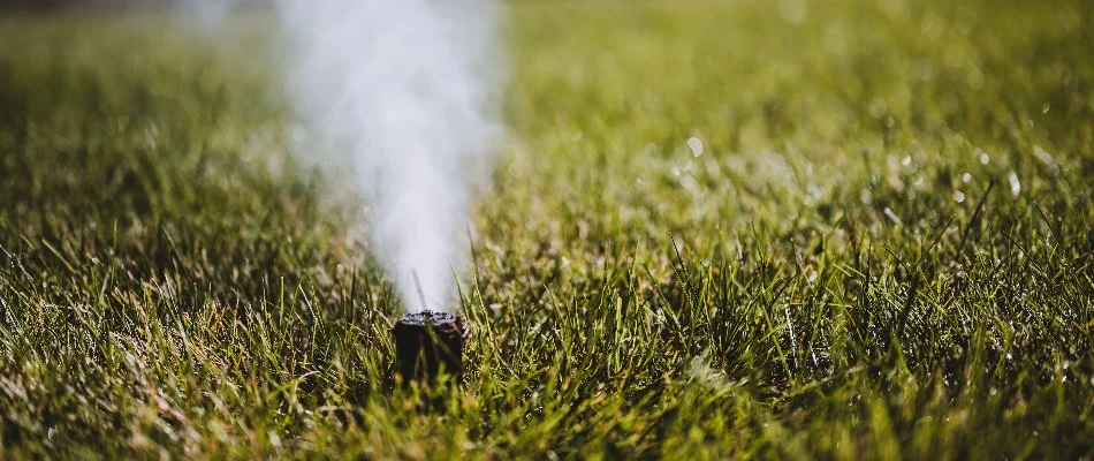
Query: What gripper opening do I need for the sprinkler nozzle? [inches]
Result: 1.9
